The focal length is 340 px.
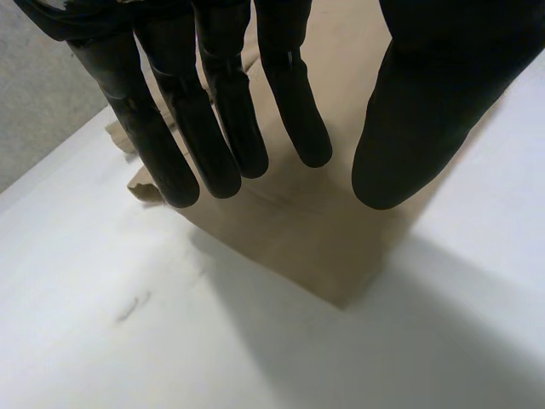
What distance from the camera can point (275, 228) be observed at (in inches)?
7.32

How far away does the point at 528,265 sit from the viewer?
12.2 cm

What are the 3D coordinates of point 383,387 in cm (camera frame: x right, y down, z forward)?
(3.9, 6.3, 11.6)

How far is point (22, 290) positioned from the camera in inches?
11.33

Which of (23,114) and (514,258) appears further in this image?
(23,114)

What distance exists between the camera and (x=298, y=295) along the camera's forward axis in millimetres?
153

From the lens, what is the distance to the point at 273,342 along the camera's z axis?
0.14m

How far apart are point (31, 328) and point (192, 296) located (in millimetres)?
147

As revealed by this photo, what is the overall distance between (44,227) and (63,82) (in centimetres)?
37.4

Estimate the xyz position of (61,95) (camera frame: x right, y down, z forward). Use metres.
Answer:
(-0.392, -0.207, 0.614)

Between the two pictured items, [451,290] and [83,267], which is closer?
[451,290]

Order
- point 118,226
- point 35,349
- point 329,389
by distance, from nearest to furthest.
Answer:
1. point 329,389
2. point 35,349
3. point 118,226

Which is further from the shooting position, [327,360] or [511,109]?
[511,109]

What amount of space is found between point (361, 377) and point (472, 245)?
68mm

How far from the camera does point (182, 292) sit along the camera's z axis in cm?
19.0

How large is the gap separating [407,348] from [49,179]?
54.4cm

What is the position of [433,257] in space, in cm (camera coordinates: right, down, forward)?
(6.7, 2.1, 13.8)

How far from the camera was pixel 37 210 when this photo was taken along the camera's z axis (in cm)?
42.2

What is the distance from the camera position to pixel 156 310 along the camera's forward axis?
0.19 meters

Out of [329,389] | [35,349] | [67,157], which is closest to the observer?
[329,389]

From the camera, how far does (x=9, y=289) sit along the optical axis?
30.2 cm

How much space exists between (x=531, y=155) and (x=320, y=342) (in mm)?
125

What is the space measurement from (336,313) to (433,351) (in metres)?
0.04
